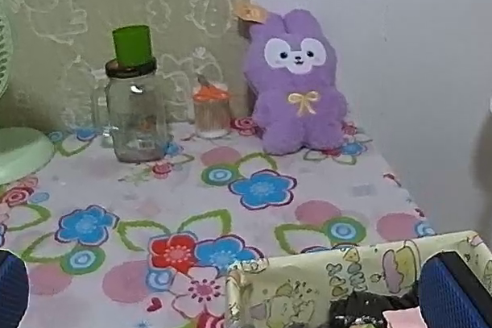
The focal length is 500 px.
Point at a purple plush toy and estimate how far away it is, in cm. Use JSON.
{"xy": [291, 64], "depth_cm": 69.8}
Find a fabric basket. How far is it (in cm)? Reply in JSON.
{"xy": [268, 294], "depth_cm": 34.2}
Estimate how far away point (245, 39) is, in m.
0.788
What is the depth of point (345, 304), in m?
0.328
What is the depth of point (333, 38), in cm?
79.4
